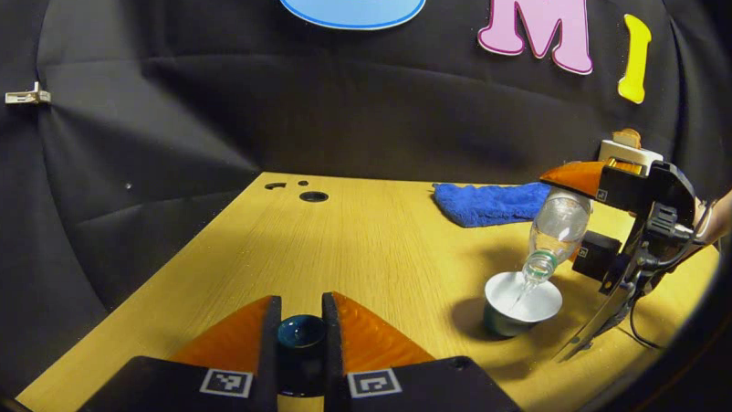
- Say whether the spot at pixel (357, 228) is located less than 0.18 m from the camera that shot this. (Y/N)
- N
- Looking at this photo, what's the depth of the spot at pixel (336, 200)?
- It's about 0.550 m away.
- farther from camera: the spot at pixel (139, 321) or the spot at pixel (371, 268)?
- The spot at pixel (371, 268), it's more distant.
- So how far away from us is the spot at pixel (207, 32) in this picture?
- That's 0.406 m.
- I'd like the distance from the camera to the spot at pixel (483, 67).
- Looks like 0.497 m.
- Guess how far the spot at pixel (145, 22) is from the lens.
- It's 0.356 m away.
- The spot at pixel (371, 268) is how far from the spot at pixel (139, 321)?
- Around 0.259 m, point to point.
- I'd like to know the distance between the spot at pixel (357, 228) and the spot at pixel (336, 200).
- I get 0.124 m.
